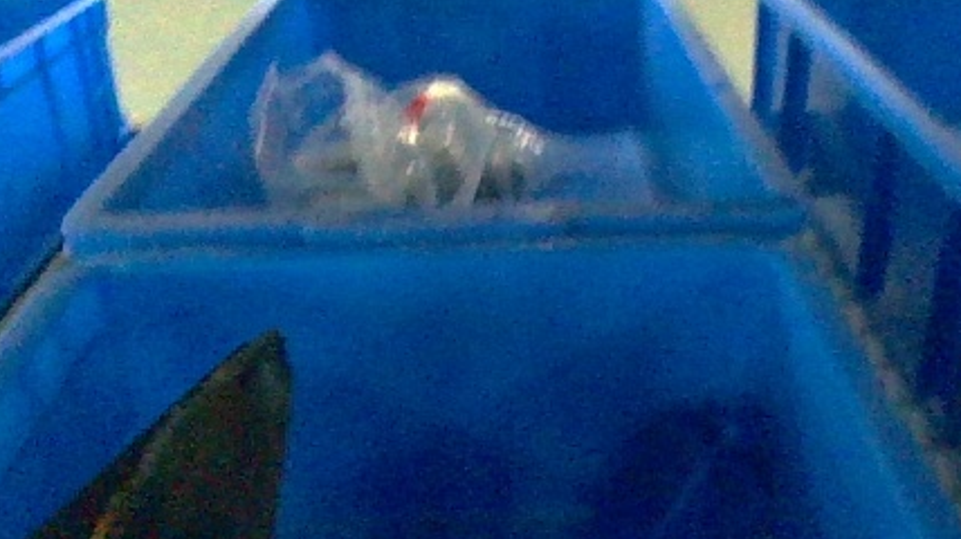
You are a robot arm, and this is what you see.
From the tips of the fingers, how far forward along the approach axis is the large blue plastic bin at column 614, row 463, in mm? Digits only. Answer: 227
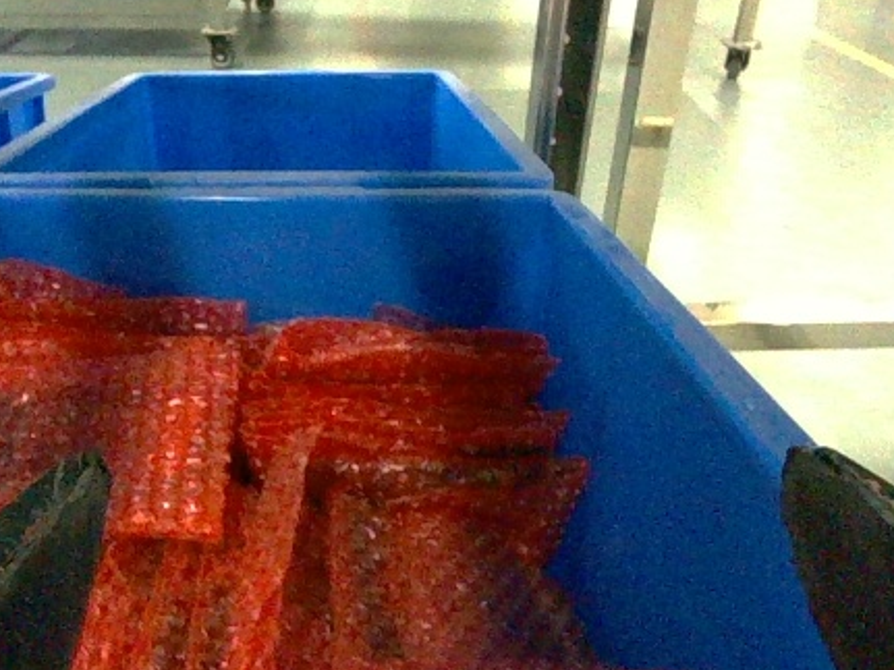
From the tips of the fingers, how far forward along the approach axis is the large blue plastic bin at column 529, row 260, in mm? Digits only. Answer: 337
